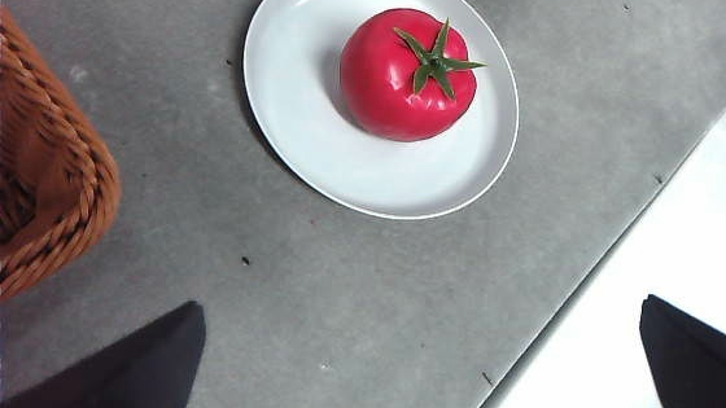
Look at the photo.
Query: Could you estimate how far the plate at (305, 121) is from the camera? (Unit: m) Tell me briefly.
Result: Estimated at 0.364 meters.
Query: How far must I translate sideways so my jaws align with the plate at (305, 121)? (Unit: m) Tell me briefly.
Result: 0.075 meters to the left.
